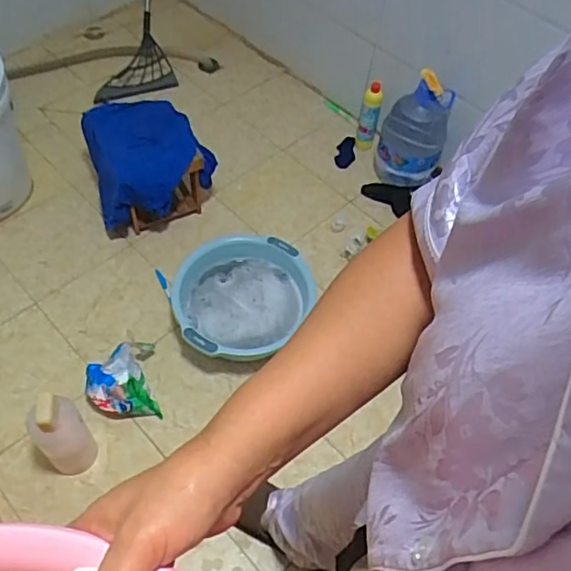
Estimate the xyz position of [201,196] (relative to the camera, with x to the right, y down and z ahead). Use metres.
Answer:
(-0.271, -0.288, 1.895)

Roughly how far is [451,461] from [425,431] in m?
0.020

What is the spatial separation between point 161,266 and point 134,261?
83 millimetres

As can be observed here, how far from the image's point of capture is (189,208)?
1896 millimetres

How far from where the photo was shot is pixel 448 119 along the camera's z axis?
168.1 cm

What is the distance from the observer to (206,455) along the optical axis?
33.5 cm

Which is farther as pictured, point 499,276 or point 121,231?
point 121,231

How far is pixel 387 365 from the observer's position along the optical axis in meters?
0.382

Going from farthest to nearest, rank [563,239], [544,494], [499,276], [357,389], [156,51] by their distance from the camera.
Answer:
[156,51], [357,389], [499,276], [563,239], [544,494]

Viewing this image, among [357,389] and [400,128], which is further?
[400,128]

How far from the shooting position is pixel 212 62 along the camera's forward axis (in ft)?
7.469

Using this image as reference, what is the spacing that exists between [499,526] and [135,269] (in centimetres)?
163.6

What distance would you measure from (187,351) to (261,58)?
123.3 centimetres

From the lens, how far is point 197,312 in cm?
158.6

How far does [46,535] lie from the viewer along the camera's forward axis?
0.333 m

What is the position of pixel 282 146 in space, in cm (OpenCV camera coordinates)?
(-0.9, -49.2, 206.2)

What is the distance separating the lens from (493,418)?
0.891 ft

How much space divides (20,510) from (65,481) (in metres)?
0.111

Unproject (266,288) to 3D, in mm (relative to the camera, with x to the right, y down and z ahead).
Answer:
(-53, 9, 1633)

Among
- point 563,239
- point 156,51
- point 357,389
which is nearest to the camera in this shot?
point 563,239

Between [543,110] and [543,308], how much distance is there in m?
0.083

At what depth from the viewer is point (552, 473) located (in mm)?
211

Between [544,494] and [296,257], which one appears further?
[296,257]
